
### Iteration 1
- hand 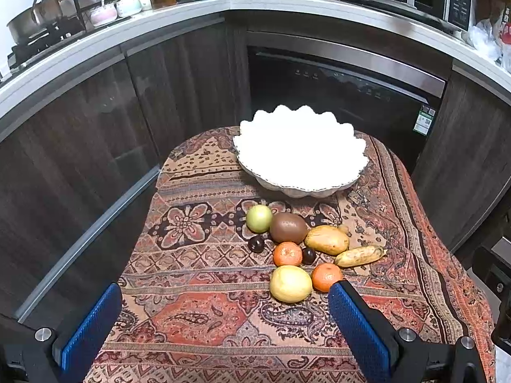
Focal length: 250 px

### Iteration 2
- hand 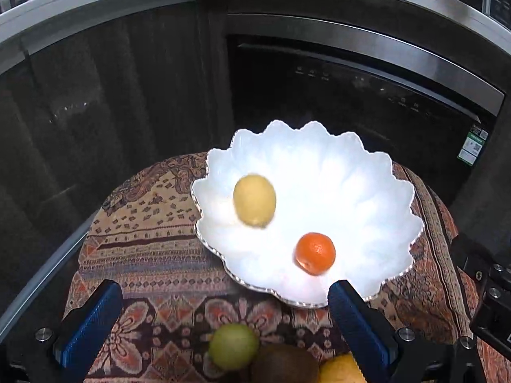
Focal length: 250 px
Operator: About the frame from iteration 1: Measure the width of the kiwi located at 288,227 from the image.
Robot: 4.6 cm or so.
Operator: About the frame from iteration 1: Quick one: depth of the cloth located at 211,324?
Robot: The cloth located at 211,324 sits about 33.8 cm away.
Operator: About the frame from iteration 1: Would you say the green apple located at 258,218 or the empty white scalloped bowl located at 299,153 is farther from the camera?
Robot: The empty white scalloped bowl is the farther one.
